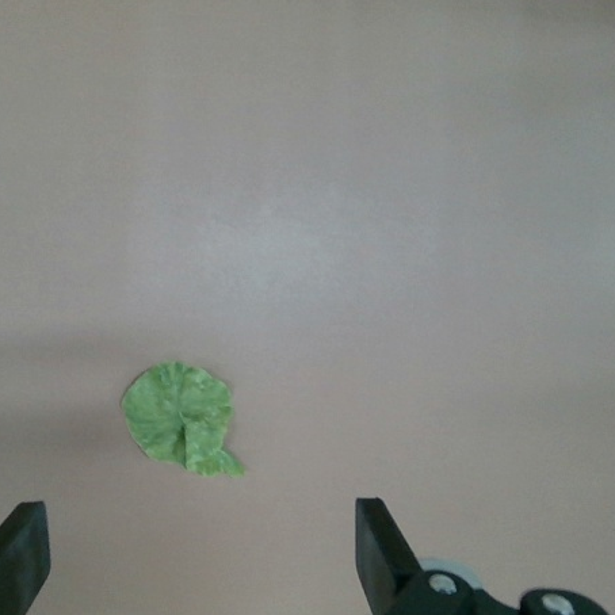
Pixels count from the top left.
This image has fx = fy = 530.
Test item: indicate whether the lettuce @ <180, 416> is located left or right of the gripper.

To reach the lettuce @ <180, 416>, the hand has to go left.

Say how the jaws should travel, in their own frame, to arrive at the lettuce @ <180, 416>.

In the gripper's own frame, the offset from the fingertips to the lettuce @ <180, 416> is 4.4 cm left, 8.8 cm down and 37.4 cm forward.

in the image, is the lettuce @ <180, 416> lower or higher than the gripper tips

The lettuce @ <180, 416> is higher in the image.

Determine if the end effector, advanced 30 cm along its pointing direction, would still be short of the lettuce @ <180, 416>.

yep

